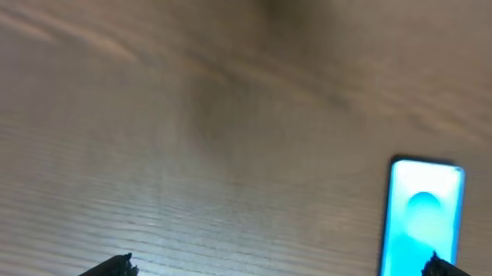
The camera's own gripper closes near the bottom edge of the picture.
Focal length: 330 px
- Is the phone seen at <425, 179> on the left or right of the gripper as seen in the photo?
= right
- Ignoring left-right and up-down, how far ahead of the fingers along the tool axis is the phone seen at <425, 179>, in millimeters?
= 195
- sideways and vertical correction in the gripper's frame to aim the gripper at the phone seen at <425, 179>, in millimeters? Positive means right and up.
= (135, -79)
